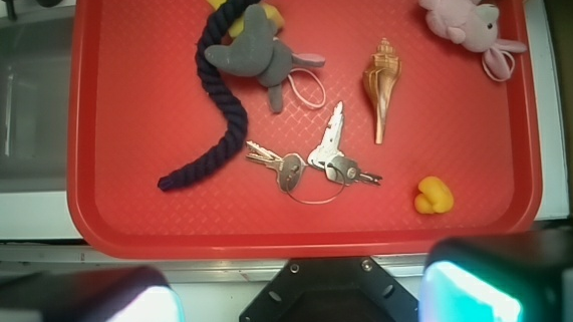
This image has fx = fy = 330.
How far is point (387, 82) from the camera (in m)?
0.269
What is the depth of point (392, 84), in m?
0.272
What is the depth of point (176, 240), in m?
0.279
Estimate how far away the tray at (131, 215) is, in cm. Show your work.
Actual size ≈ 40.4 cm
Opposite edges: (71, 91), (532, 91)
Size in the image = 532 - 71 = 461 px
Depth = focal length × actual size / size in the image = 330 × 40.4 / 461 = 28.9 cm
